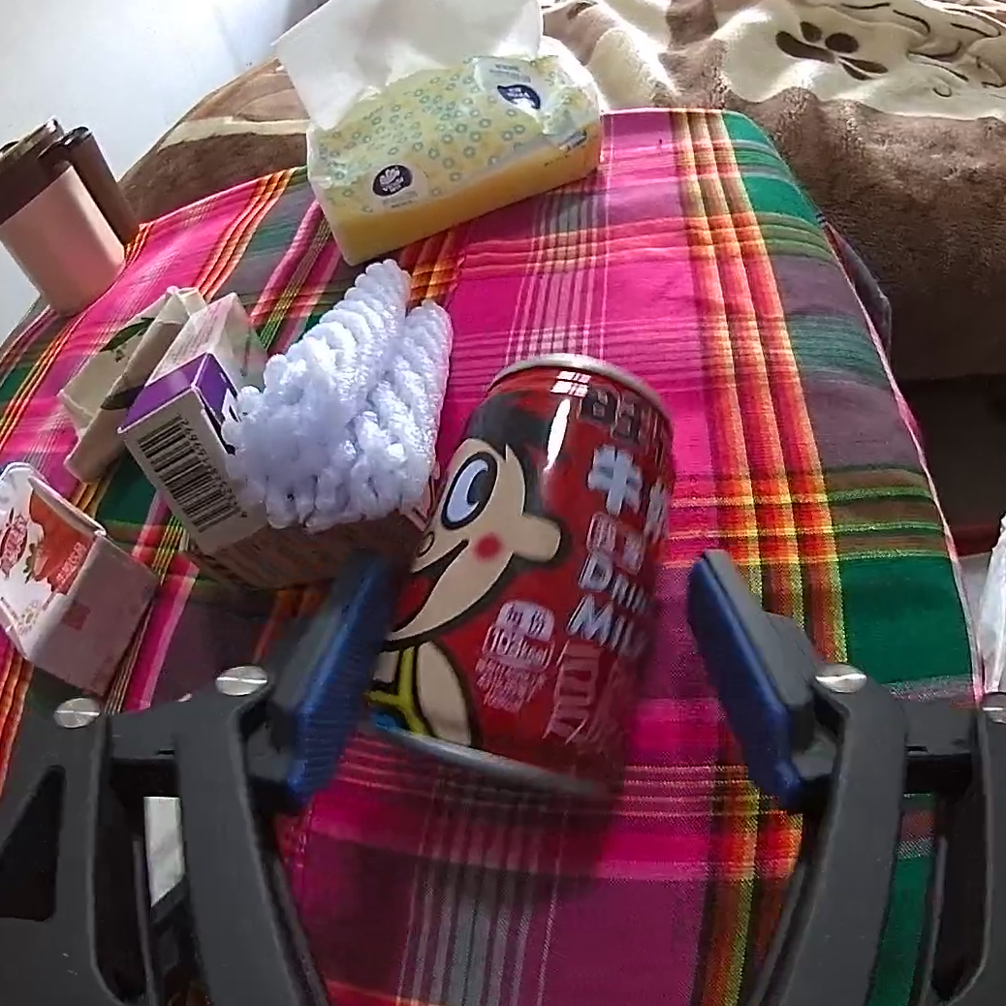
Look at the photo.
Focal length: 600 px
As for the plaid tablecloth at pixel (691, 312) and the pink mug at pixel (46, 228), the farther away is the pink mug.
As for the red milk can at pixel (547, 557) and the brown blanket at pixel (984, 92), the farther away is the brown blanket.
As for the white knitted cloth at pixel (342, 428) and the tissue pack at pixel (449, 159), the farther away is the tissue pack.
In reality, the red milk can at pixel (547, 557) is 0.05 m wide.
